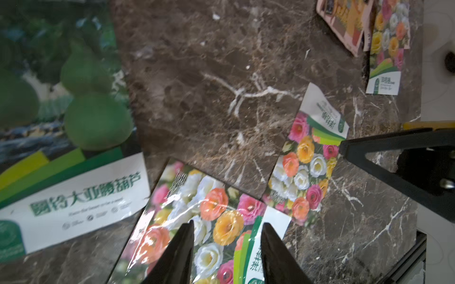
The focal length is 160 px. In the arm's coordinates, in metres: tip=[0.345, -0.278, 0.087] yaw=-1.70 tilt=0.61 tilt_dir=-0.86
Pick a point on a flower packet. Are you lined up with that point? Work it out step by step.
Flower packet: pixel (296, 192)
Going straight down, the gripper lands at: (195, 192)
Gap right in the image ≈ 0.145 m
Gap up in the image ≈ -0.021 m
Image right, in the arm's axes = (cos(yaw), sin(yaw)) = (cos(-1.70), sin(-1.70)) = (-0.129, -0.992)
Image up, in the arm's axes = (-sin(yaw), cos(yaw)) = (0.992, -0.129)
Move = gap right × image right + gap up × image up = 0.145 × (-0.129, -0.992) + (-0.021) × (0.992, -0.129) = (-0.040, -0.141) m
Goal = tip + move = (0.345, -0.278) + (-0.040, -0.141) = (0.305, -0.419) m
Distance to move = √((-0.040)² + (-0.141)²) = 0.147 m
Lined up (within 0.02 m)? 0.147 ≥ 0.02, so no
